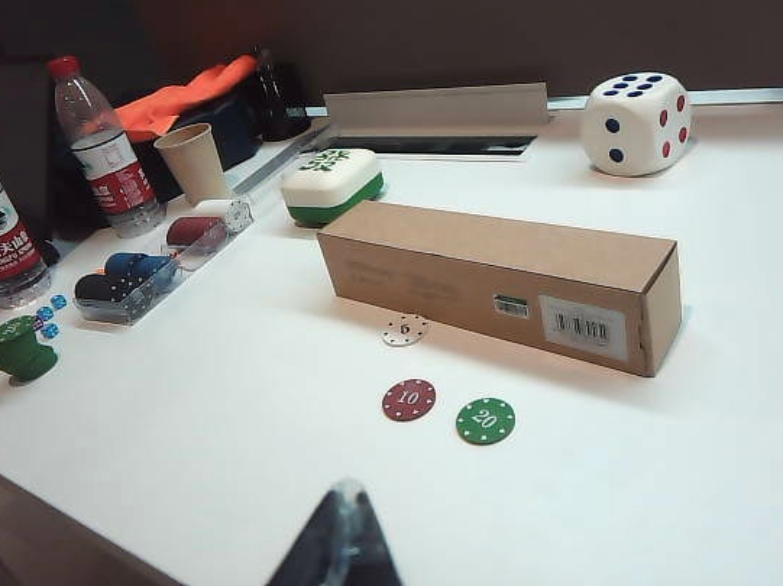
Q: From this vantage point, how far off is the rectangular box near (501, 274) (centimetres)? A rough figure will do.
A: It's 46 cm away.
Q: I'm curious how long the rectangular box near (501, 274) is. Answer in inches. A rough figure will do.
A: Looks like 12 in.
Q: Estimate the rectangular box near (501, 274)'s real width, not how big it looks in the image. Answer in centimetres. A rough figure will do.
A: My estimate is 9 cm.
